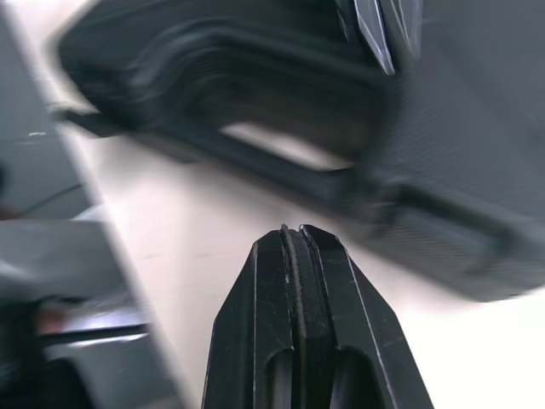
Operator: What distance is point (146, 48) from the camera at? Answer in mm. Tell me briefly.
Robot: From the viewpoint of this photo, point (146, 48) is 136 mm away.
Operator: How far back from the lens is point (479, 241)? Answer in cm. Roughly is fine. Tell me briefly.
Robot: The distance between the lens and point (479, 241) is 10 cm.
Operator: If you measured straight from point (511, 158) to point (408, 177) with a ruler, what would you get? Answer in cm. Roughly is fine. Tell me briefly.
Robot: The 3D distance between point (511, 158) and point (408, 177) comes to 3 cm.
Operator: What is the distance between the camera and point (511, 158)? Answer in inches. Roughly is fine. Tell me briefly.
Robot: The depth of point (511, 158) is 4 in.
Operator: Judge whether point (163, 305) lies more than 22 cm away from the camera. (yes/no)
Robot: no
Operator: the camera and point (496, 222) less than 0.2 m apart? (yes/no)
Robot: yes
